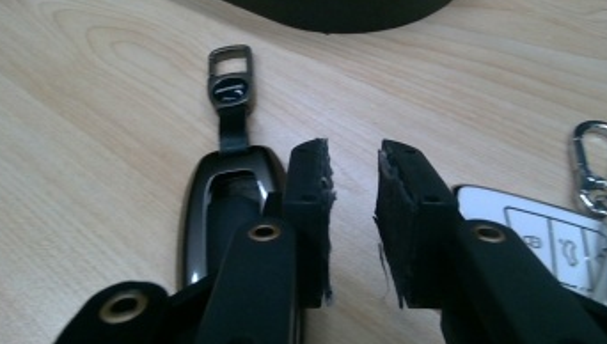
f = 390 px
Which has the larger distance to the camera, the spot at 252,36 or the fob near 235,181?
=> The spot at 252,36
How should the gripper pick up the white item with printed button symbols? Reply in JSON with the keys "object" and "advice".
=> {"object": "white item with printed button symbols", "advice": "Grip it gently by its side edges and avoid pressing the buttons."}
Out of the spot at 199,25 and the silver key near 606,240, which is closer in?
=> The silver key near 606,240
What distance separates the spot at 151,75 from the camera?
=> ~0.191 m
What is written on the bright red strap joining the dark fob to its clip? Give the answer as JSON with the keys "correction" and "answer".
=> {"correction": "The strap joining the dark fob to its clip is black, not bright red.", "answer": "No writing can be made out on the strap."}
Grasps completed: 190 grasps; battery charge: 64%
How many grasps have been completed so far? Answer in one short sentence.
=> So far, 190 grasps have been completed.
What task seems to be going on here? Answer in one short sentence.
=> The gripper seems to be reaching down to pick up one of the key fobs on the table.
